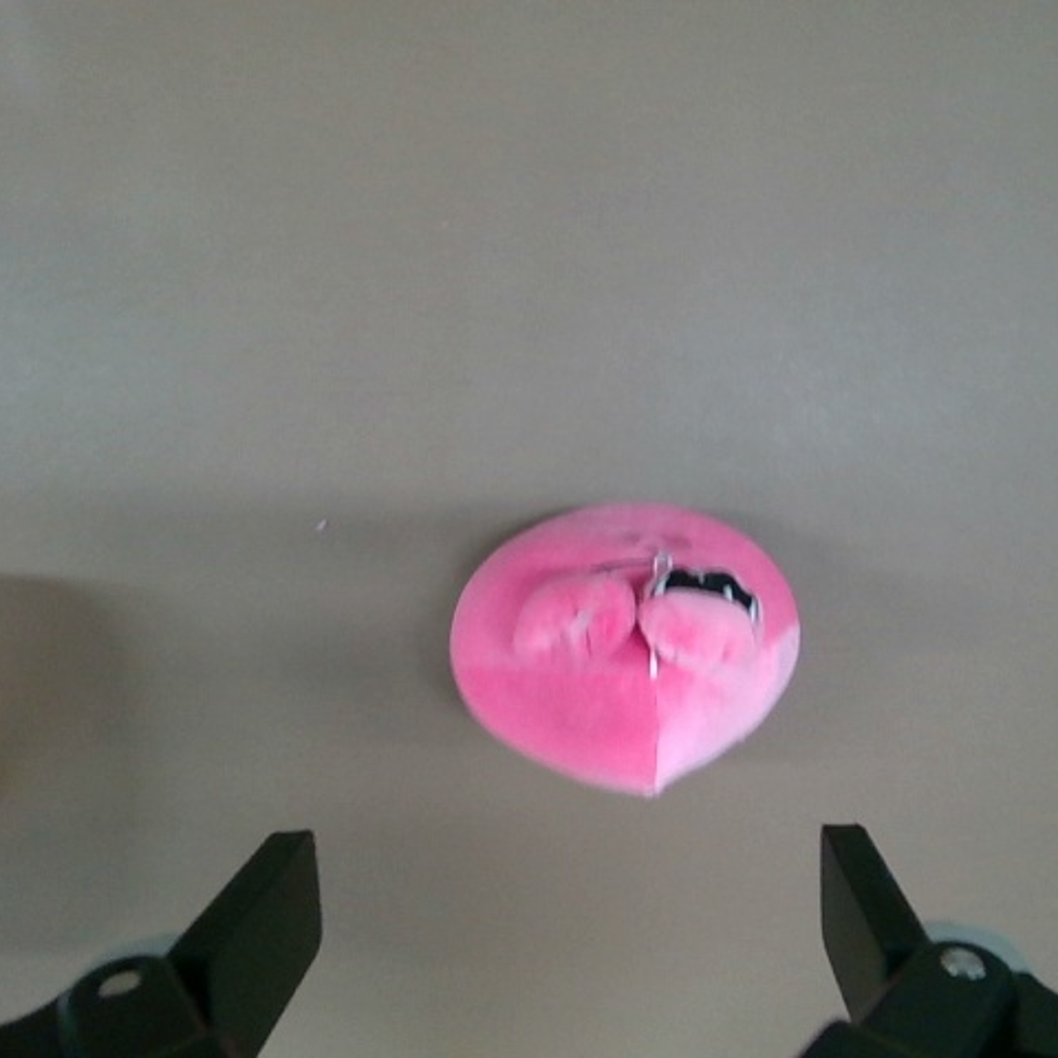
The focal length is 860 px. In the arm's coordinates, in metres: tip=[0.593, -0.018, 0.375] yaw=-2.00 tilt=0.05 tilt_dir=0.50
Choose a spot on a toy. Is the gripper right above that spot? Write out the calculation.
Toy: pixel (624, 640)
Going straight down, the gripper lands at: (617, 623)
Offset right in the image ≈ 0.003 m
Offset up in the image ≈ -0.009 m
Image right, in the arm's axes = (cos(yaw), sin(yaw)) = (cos(-2.00), sin(-2.00)) = (-0.416, -0.909)
Image up, in the arm's axes = (-sin(yaw), cos(yaw)) = (0.909, -0.416)
Move = offset right × image right + offset up × image up = 0.003 × (-0.416, -0.909) + (-0.009) × (0.909, -0.416) = (-0.009, 0.001) m
Target = tip + move = (0.593, -0.018) + (-0.009, 0.001) = (0.584, -0.017) m
Distance to move = √((-0.009)² + 0.001²) = 0.009 m
Lined up (within 0.02 m)? 0.009 < 0.02, so yes
